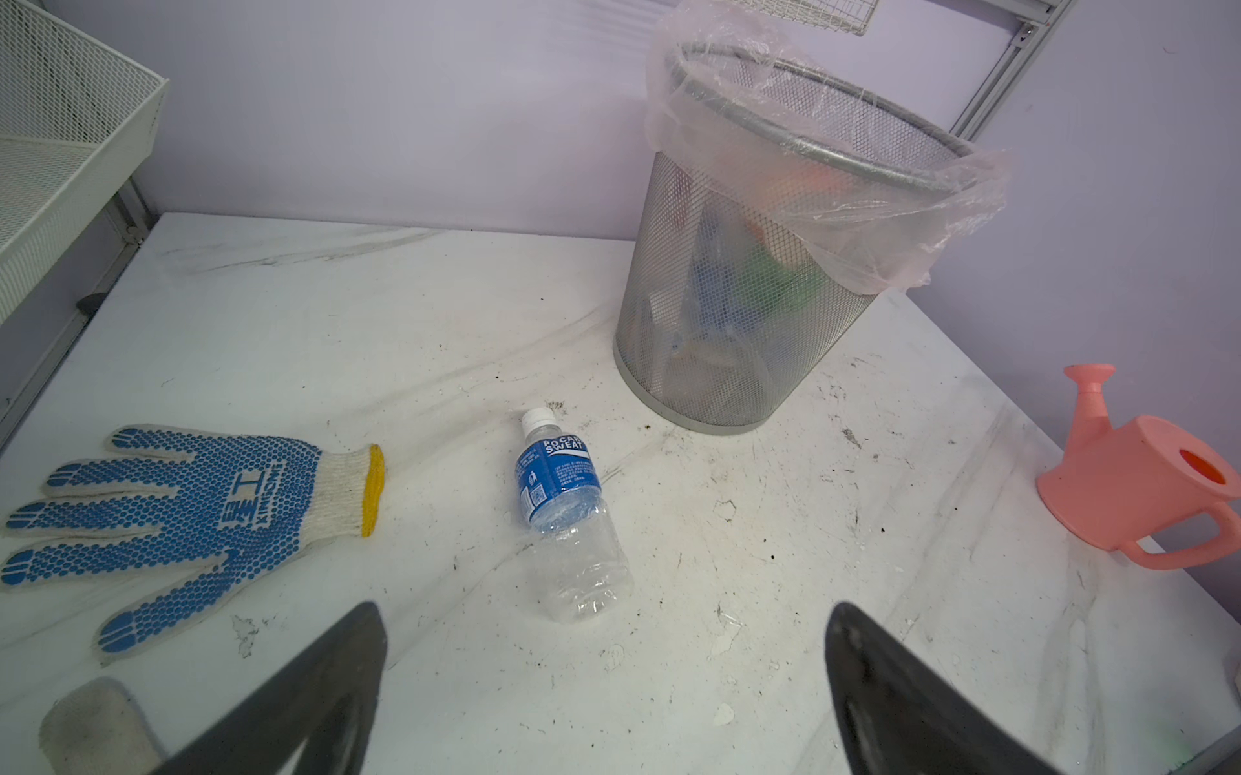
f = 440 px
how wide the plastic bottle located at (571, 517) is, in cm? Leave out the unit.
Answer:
6
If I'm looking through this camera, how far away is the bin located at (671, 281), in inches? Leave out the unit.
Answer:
15
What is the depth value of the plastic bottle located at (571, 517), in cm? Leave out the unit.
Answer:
32
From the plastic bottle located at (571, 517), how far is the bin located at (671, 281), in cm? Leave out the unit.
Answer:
21
